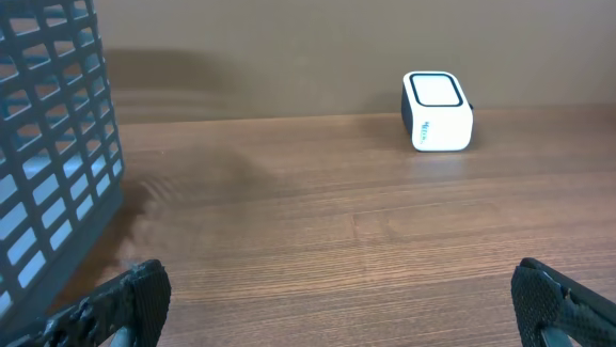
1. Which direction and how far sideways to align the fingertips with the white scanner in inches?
right 5.3 in
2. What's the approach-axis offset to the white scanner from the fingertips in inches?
16.3 in
